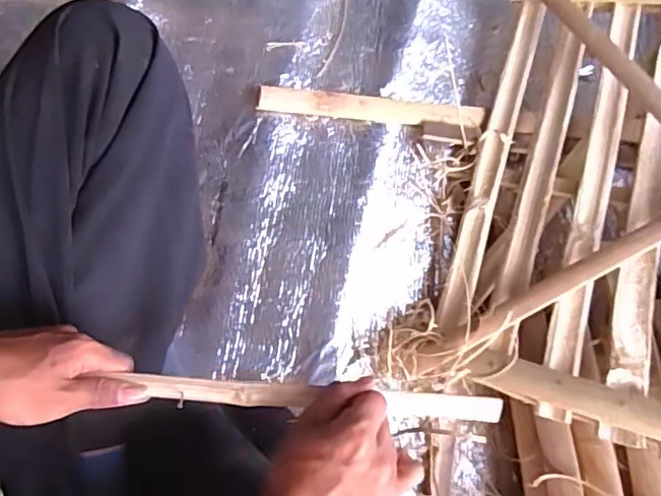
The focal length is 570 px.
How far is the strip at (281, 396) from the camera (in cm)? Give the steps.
Opposite edges: (113, 378), (504, 407)
Physical span: about 29.7 cm
Apparent span = sqrt((504 - 113)^2 + (407 - 378)^2) = 392 px
Depth = focal length * physical span / apparent span = 570 * 29.7 / 392 = 43.2 cm
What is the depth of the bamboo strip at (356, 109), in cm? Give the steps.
Opposite edges: (258, 98), (483, 121)
Physical span: about 25.5 cm
Apparent span = sqrt((483 - 258)^2 + (121 - 98)^2) = 226 px
Depth = focal length * physical span / apparent span = 570 * 25.5 / 226 = 64.3 cm
